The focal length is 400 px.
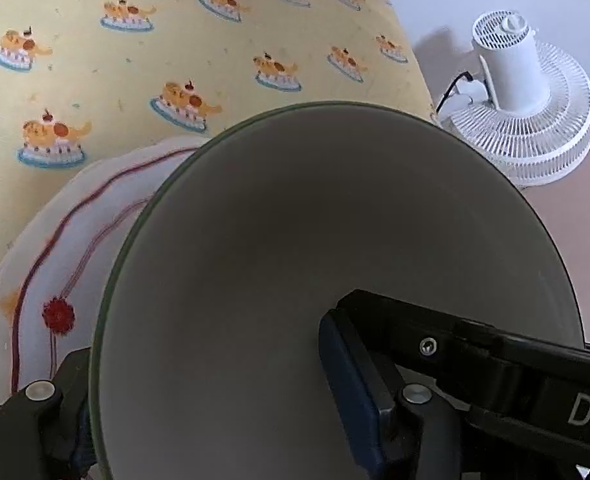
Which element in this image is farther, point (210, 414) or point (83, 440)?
point (210, 414)

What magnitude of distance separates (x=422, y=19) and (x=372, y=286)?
2.174 feet

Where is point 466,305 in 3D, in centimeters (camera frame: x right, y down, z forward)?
(5.7, 2.2, 12.2)

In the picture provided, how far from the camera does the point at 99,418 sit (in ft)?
0.201

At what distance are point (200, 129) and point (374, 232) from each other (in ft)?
0.471

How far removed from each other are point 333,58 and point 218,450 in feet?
1.010

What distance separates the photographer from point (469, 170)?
10.8 centimetres

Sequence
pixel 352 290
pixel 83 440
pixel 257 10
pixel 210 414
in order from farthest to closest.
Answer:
pixel 257 10 → pixel 352 290 → pixel 210 414 → pixel 83 440

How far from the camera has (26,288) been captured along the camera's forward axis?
0.107 m

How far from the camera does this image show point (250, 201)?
98 mm

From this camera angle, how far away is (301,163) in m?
0.101

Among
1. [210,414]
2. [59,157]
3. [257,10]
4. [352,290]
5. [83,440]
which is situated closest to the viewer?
[83,440]

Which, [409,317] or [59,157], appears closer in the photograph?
[409,317]

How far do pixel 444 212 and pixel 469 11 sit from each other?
68.1cm

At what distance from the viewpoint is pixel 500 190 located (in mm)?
108

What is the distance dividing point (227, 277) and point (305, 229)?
2.7 centimetres

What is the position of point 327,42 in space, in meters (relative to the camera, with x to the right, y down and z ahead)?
(0.034, -0.171, 0.318)

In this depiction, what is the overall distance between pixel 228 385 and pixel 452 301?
7.5cm

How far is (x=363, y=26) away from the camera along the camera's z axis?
1.179ft

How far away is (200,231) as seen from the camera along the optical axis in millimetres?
87

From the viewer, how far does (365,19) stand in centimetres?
36.9

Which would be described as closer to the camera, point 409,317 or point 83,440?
point 83,440

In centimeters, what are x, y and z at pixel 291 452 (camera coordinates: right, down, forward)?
(0.1, 6.3, 10.6)
